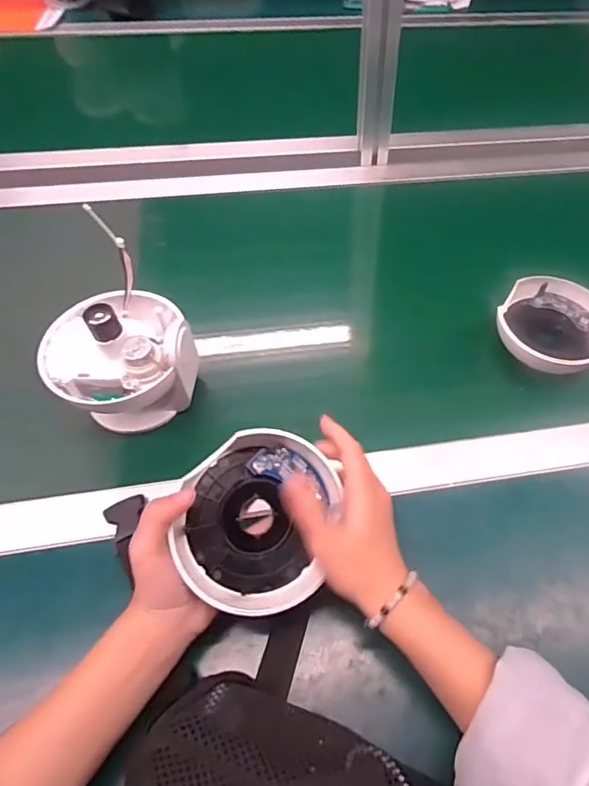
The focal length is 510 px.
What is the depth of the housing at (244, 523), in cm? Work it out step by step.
Endpoints: (254, 429), (254, 618)
Real size: about 13.3 cm
Size in the image = 618 - 429 = 189 px
Distance = focal length * real size / size in the image = 510 * 13.3 / 189 = 35.9 cm
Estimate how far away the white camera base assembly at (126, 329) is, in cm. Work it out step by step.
Endpoints: (102, 217), (102, 427)
Real size: about 18.5 cm
Size in the image = 427 - 217 = 210 px
Distance = focal length * real size / size in the image = 510 * 18.5 / 210 = 44.9 cm
